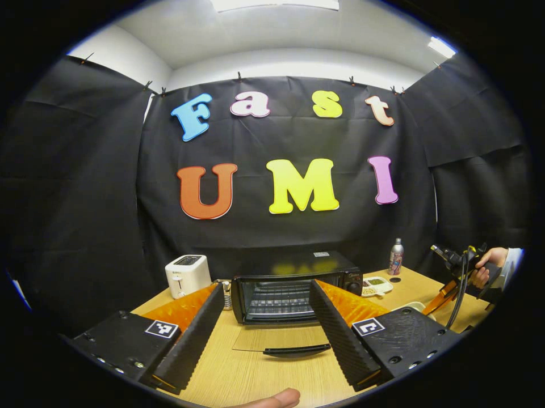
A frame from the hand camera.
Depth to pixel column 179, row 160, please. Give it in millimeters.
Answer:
845
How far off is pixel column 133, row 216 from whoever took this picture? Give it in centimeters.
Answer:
70.8
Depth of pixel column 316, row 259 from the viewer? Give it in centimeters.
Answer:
50.8
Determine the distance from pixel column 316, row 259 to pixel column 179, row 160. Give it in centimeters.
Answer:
84.1
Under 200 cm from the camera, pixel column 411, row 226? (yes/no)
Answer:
yes
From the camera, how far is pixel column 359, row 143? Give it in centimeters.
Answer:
88.6
